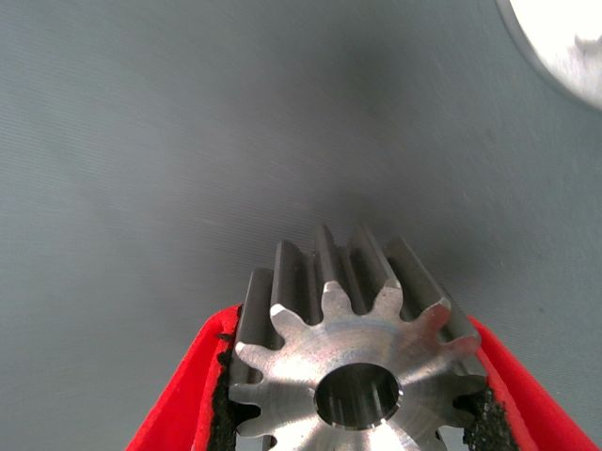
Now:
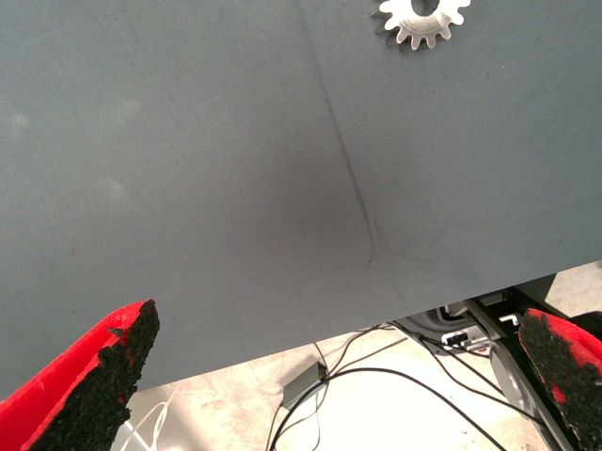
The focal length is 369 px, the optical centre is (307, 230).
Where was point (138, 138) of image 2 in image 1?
out of view
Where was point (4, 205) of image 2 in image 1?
out of view
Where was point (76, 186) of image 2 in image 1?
out of view
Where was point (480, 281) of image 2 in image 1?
out of view
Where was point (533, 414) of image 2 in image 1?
out of view
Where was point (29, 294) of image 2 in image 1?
out of view
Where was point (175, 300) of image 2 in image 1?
out of view
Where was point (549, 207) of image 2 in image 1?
out of view
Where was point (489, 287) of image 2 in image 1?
out of view
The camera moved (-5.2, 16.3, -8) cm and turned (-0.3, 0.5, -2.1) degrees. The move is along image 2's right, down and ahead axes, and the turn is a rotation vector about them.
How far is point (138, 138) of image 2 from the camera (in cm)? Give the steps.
In image 1: out of view, so can't triangulate
Depth by eye ≈ 26.3 cm
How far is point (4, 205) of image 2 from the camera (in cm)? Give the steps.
In image 1: out of view, so can't triangulate
Depth by eye ≈ 28.2 cm
